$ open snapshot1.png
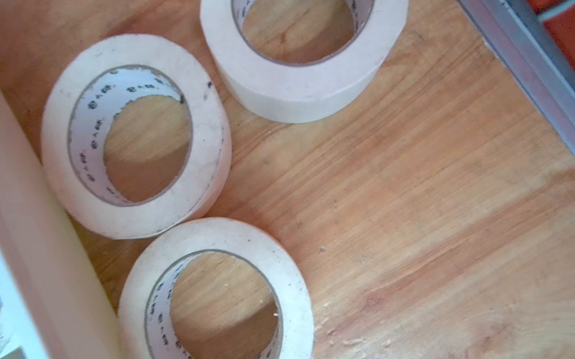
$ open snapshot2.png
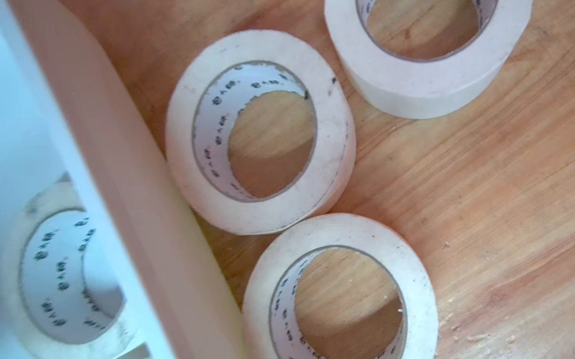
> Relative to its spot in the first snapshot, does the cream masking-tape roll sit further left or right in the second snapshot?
right
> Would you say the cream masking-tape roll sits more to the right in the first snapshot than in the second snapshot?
no
